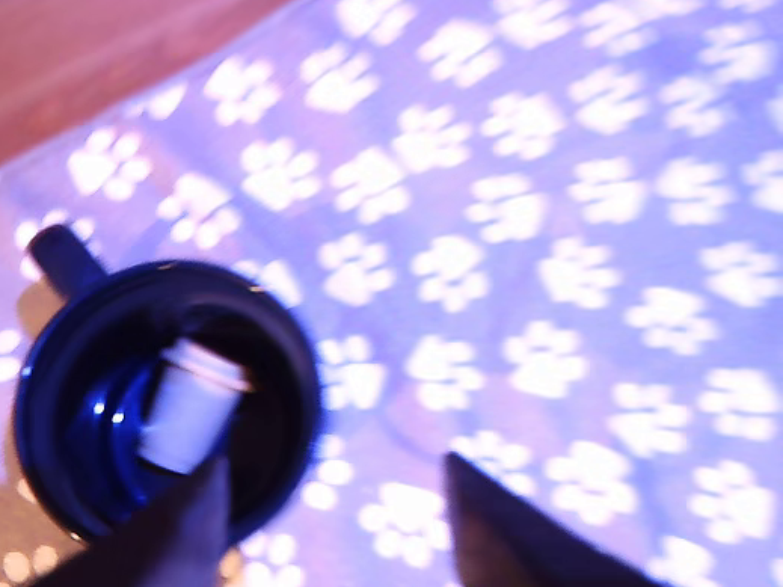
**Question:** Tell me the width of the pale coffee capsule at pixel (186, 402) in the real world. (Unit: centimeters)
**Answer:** Approximately 2.5 centimeters.

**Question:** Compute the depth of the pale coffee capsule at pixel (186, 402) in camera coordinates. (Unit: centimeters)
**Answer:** 21.3 centimeters.

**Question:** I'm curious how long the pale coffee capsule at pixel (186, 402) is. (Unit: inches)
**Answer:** I'd guess 1.5 inches.

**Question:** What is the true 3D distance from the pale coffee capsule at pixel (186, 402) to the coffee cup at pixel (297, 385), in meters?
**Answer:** Just about 0.044 meters.

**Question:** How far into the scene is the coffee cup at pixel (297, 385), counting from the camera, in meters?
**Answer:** Close to 0.187 meters.

